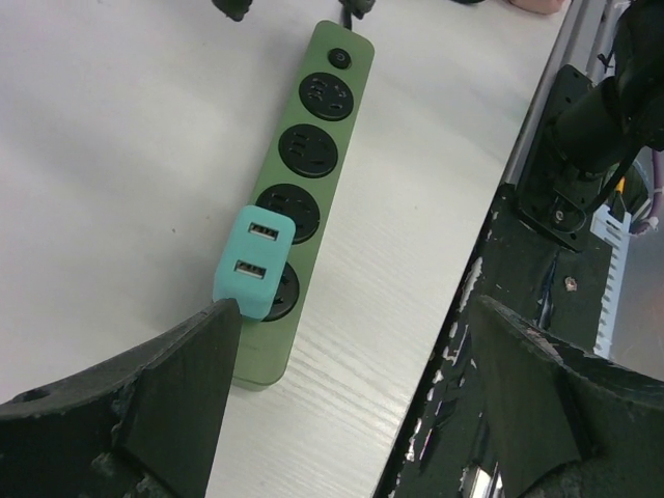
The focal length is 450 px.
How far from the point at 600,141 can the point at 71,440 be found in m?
0.381

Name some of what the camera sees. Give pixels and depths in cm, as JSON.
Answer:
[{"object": "teal plug", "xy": [251, 265], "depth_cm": 18.7}, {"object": "strip", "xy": [316, 156], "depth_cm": 27.1}]

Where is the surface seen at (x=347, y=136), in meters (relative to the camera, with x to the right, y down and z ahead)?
(0.010, -0.072, 0.285)

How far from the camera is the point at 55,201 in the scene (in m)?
0.247

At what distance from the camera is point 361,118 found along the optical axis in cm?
33.1

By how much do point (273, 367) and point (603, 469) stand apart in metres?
0.173

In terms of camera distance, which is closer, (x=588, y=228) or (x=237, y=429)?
(x=237, y=429)

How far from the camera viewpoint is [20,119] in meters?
0.256

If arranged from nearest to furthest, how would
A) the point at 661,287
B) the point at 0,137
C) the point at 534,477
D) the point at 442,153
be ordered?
the point at 534,477
the point at 0,137
the point at 442,153
the point at 661,287

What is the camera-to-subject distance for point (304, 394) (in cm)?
25.1

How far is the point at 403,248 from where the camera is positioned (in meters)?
0.304

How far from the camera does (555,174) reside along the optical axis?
1.191ft

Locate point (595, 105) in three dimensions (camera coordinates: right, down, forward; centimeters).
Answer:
(20.3, -11.1, 33.2)

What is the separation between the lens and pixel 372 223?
303mm

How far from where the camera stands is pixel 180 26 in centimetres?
30.9

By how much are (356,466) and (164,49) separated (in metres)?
0.284

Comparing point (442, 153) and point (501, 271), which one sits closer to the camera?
point (501, 271)

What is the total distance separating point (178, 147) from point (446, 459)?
0.812ft
